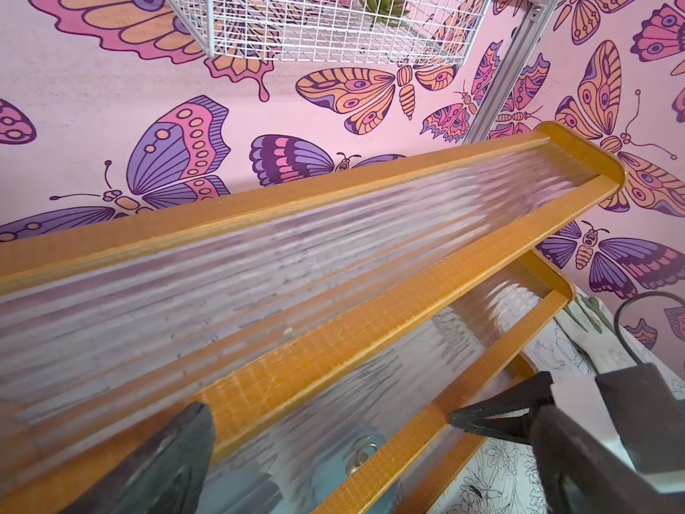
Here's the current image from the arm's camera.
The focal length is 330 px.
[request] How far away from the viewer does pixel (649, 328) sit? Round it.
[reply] roughly 24 inches
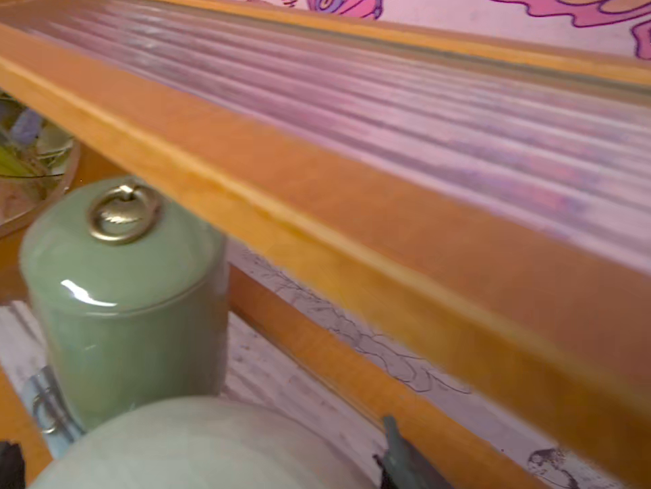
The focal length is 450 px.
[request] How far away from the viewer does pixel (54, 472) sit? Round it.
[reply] roughly 3 inches
